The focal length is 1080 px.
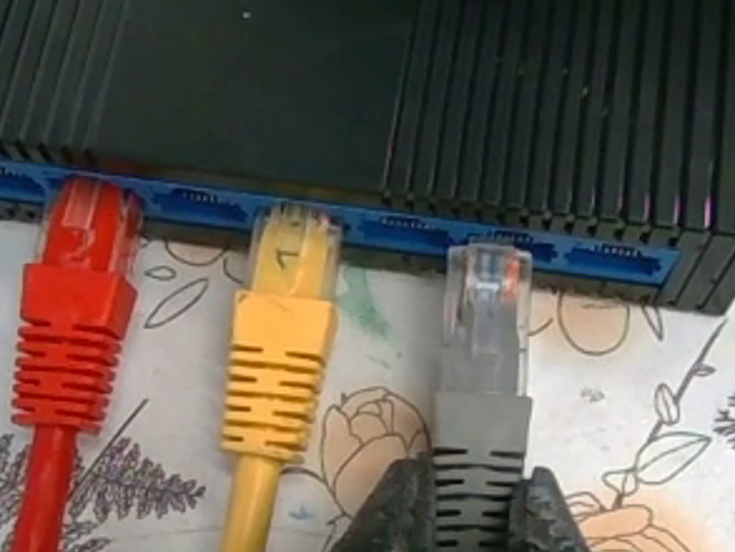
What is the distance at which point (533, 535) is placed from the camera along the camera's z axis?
0.369 feet

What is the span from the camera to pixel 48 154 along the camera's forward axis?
0.149 m

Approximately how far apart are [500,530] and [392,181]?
47 millimetres

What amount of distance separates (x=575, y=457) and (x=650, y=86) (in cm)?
5.3

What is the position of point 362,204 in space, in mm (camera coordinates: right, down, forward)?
(0, -9, 144)

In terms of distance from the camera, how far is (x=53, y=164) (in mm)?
152

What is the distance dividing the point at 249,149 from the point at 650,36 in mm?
56

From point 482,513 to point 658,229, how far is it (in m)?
0.044

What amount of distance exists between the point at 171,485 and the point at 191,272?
3.2 cm

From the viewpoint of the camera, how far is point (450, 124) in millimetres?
144

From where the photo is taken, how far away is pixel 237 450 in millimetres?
146

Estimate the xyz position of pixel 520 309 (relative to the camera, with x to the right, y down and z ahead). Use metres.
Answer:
(0.021, 0.005, 0.144)

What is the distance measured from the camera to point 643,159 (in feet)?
0.461

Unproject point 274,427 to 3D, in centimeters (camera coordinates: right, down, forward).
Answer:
(-1.2, 2.1, 14.6)

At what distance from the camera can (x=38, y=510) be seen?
0.147 metres

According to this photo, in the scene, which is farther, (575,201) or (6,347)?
(6,347)

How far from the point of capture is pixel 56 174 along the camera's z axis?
153 mm

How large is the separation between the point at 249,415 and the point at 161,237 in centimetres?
3.6

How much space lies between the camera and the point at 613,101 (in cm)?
14.3
